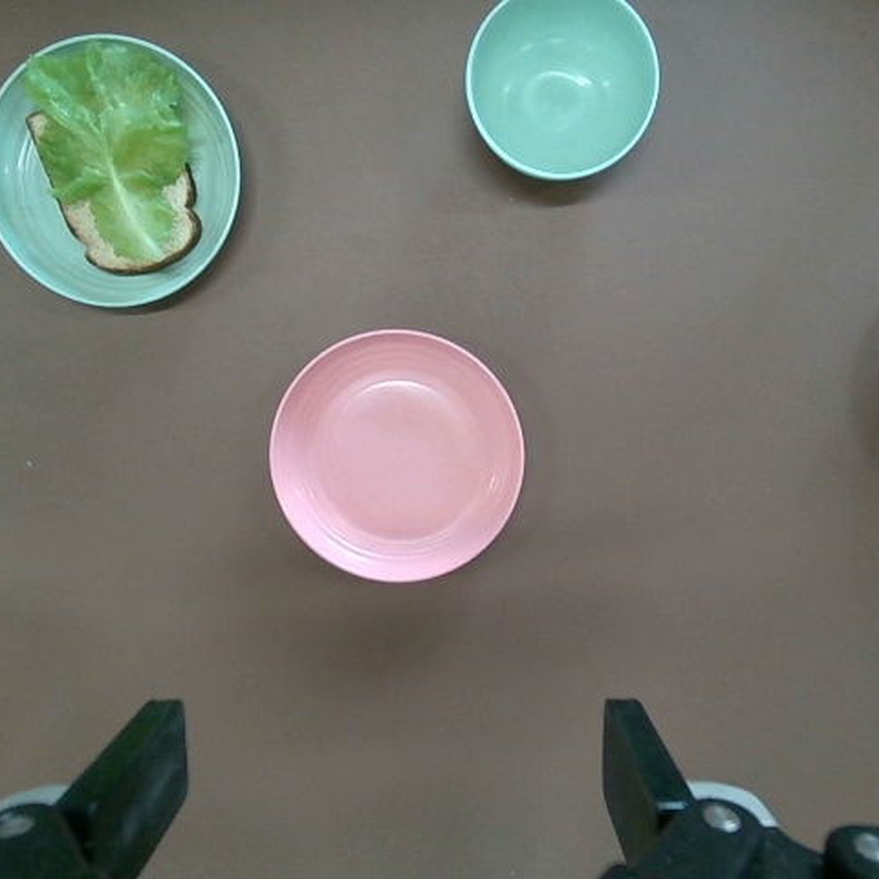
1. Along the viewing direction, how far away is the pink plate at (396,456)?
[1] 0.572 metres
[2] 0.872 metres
1
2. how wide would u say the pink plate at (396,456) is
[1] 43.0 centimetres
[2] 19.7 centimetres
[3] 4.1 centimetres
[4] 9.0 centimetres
2
